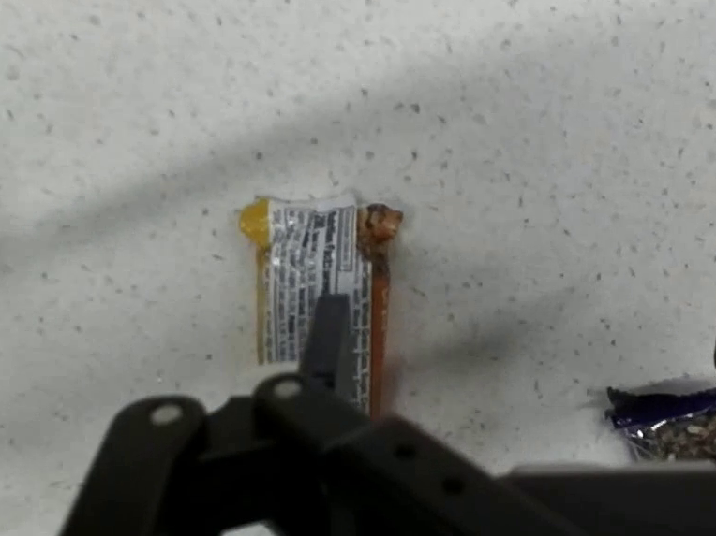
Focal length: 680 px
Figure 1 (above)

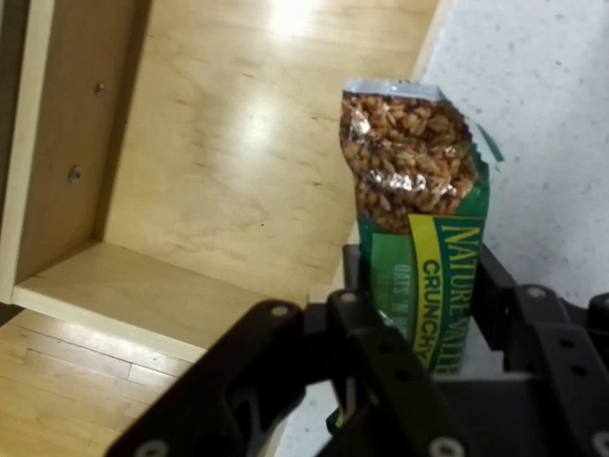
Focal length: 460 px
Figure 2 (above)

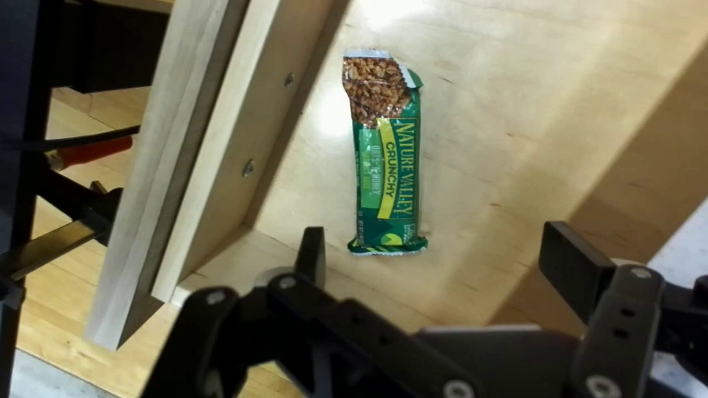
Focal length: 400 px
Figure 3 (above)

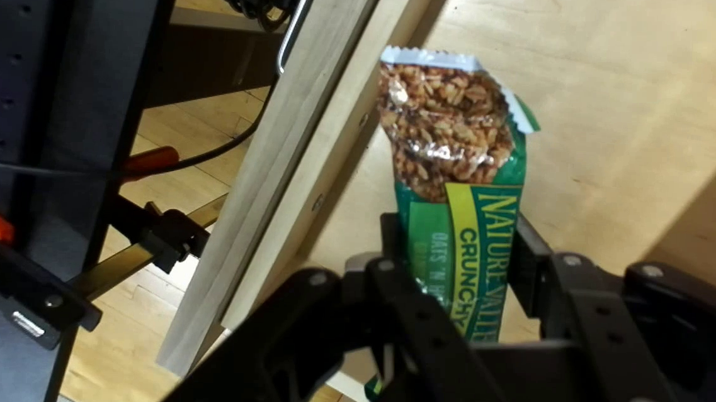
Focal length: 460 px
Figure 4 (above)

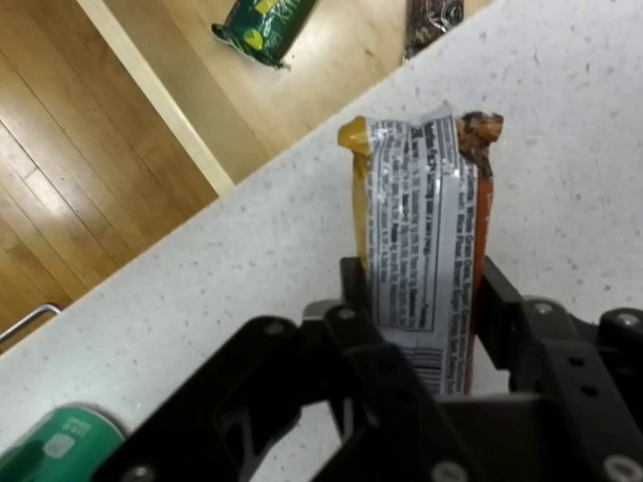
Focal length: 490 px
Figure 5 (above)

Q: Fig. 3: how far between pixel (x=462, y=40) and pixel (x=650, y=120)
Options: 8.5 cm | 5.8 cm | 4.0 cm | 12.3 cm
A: 12.3 cm
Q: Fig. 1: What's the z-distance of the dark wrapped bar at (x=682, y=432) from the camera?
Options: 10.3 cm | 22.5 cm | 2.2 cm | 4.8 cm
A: 22.5 cm
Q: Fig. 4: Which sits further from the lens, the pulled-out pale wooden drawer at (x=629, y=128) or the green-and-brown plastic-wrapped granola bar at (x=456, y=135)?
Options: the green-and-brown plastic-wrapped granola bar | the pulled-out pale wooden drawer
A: the pulled-out pale wooden drawer
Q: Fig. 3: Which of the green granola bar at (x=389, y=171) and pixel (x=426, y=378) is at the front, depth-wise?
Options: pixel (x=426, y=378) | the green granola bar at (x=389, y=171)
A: pixel (x=426, y=378)
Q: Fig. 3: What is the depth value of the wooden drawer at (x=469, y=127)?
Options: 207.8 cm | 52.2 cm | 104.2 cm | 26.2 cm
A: 26.2 cm
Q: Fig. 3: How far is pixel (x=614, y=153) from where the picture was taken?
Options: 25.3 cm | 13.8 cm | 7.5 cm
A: 25.3 cm
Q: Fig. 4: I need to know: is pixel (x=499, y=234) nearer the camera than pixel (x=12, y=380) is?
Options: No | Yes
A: Yes
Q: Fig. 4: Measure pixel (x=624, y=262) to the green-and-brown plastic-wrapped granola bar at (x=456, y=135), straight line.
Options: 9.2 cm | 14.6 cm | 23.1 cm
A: 23.1 cm
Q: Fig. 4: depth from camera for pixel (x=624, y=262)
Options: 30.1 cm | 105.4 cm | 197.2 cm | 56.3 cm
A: 30.1 cm
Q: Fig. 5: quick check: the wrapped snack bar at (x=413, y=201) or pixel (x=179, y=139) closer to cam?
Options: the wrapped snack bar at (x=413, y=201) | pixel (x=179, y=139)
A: the wrapped snack bar at (x=413, y=201)
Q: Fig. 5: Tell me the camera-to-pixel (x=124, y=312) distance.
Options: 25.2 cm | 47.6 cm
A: 25.2 cm
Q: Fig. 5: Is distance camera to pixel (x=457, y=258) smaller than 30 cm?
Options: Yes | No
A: Yes
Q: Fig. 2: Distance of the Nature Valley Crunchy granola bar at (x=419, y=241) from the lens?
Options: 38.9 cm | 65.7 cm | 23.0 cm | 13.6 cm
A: 13.6 cm
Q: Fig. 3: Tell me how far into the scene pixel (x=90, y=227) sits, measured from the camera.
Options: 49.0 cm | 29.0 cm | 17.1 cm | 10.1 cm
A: 29.0 cm
